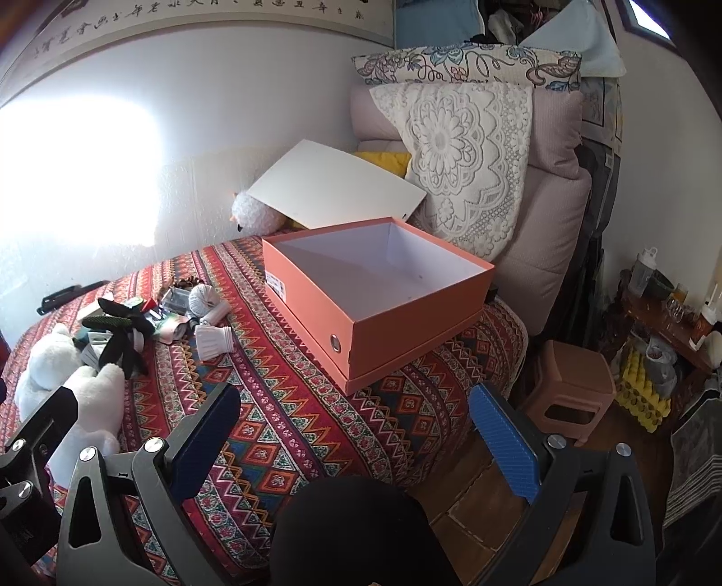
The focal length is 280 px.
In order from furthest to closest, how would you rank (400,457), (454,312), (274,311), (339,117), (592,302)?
(339,117)
(592,302)
(274,311)
(454,312)
(400,457)

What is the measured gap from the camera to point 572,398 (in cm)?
59.4

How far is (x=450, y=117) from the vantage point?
1.953 feet

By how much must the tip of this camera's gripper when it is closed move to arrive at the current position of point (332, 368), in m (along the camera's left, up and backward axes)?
(0.034, -0.052, -0.269)

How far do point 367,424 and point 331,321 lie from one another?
0.150m

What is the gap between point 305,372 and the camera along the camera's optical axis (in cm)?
41.3

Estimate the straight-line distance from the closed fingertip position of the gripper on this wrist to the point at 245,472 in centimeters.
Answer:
25.1

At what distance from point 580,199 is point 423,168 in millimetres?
473

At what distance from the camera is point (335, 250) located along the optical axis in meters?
0.620

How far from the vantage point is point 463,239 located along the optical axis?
727 mm

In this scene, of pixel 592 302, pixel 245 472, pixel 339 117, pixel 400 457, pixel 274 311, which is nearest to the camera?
pixel 245 472

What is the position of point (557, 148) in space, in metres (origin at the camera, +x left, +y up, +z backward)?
(-0.474, 0.373, -0.435)

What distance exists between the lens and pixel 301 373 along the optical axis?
41.1 cm

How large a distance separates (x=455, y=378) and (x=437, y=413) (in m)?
0.078

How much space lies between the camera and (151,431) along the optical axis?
11.10 inches

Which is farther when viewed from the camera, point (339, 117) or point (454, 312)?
point (339, 117)

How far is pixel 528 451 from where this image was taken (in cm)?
6.2

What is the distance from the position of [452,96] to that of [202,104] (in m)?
0.774

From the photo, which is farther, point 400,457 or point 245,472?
point 400,457

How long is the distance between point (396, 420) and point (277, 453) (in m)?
0.171

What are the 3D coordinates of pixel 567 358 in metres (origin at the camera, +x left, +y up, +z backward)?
(-0.664, -0.158, -0.667)

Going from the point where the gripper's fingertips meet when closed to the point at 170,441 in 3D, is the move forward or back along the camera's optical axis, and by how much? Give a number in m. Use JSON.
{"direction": "back", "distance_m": 0.064}

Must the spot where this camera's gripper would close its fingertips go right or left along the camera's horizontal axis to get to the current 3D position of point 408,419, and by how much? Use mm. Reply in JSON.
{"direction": "right", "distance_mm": 77}

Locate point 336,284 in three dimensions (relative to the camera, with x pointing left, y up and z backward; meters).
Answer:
(0.041, 0.052, -0.623)

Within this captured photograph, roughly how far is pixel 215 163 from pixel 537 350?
4.108 ft

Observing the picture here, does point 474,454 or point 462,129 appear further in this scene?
point 474,454

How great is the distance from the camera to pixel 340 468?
0.303 meters
